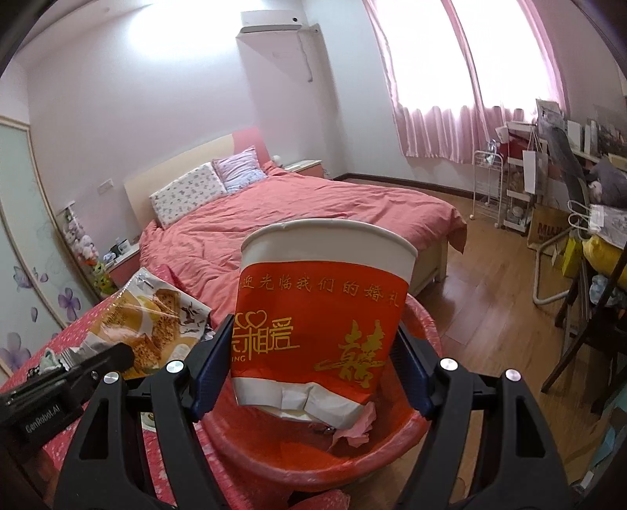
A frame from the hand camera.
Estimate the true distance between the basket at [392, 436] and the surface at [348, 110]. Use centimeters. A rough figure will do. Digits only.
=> 311
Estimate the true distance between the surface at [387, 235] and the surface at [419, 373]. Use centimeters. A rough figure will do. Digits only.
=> 5
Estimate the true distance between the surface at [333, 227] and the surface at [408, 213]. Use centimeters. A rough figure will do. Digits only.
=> 96
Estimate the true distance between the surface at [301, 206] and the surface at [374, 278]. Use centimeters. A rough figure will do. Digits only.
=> 127
